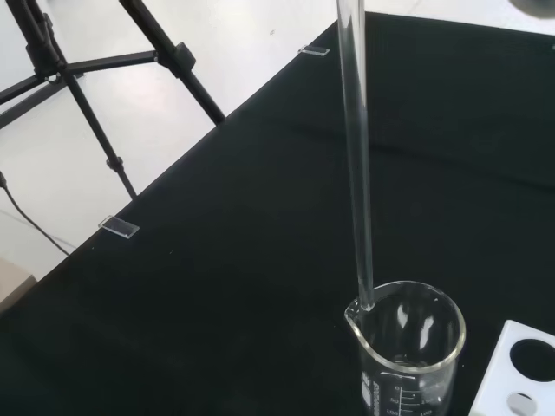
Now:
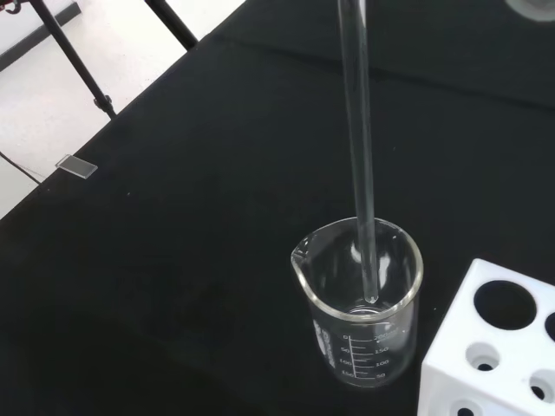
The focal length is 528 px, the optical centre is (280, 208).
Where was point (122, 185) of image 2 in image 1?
[164, 246]
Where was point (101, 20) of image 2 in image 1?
[103, 84]
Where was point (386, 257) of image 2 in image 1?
[430, 319]
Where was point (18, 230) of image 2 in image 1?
[66, 286]
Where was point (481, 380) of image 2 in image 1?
out of view
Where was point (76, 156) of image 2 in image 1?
[118, 217]
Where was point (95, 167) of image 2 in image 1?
[137, 228]
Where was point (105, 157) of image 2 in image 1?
[145, 219]
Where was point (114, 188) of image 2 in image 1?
[156, 248]
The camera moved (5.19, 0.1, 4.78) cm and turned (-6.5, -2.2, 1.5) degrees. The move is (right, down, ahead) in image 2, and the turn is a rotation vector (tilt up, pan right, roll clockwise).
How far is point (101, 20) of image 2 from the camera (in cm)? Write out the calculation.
In image 1: (103, 84)
Lens distortion: small
Without the rotation = (103, 84) rotated by (6.5, 2.2, -1.5) degrees = (116, 25)
Disparity in x = 116 - 101 = 15 px
Pixels from centre = 116 - 280 = -164 px
Depth = (focal length * move right - pixels from centre * move ahead) / disparity = (528 * 5.19 - (-164) * 4.78) / 15 = (2740.32 - (-783.92)) / 15 = 3524.24 / 15 = 234.9 cm
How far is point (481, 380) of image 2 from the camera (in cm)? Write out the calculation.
In image 1: out of view, so can't triangulate
Depth by eye ≈ 24.7 cm
